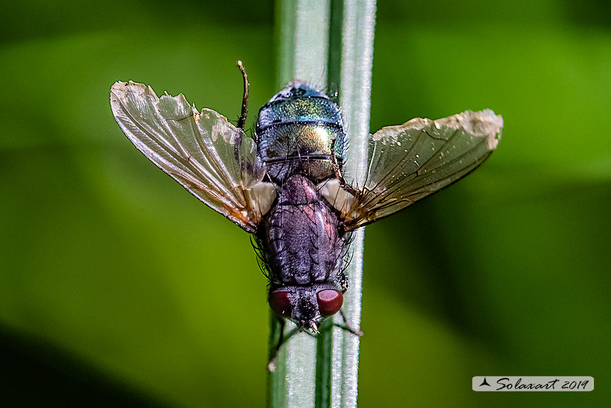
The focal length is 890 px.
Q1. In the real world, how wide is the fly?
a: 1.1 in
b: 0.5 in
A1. b: 0.5 in

